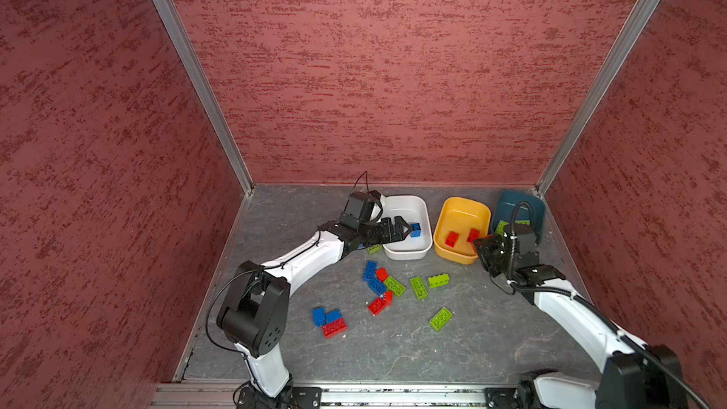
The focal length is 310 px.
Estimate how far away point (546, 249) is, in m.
1.066
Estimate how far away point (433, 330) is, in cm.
87.4
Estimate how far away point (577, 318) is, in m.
0.511
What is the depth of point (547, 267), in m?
0.634
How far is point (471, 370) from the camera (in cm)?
81.3
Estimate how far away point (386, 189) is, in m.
1.233
